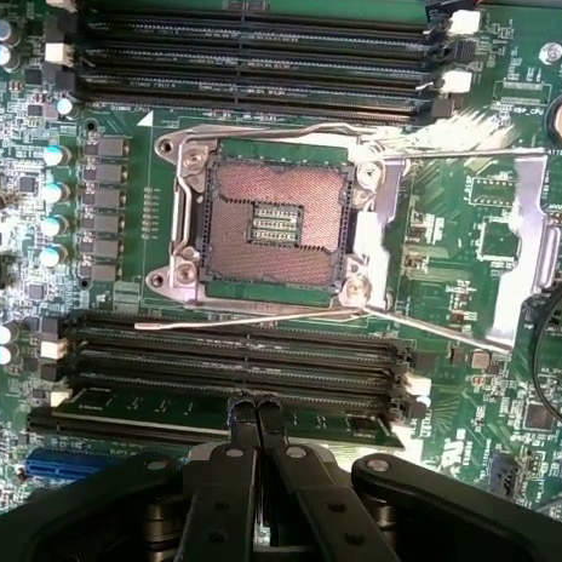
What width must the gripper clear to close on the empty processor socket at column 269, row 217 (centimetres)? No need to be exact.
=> 6
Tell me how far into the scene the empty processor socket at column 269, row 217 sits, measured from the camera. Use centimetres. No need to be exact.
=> 20
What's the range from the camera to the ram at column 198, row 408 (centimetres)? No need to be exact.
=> 20
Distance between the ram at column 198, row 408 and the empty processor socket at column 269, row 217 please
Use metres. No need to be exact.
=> 0.08
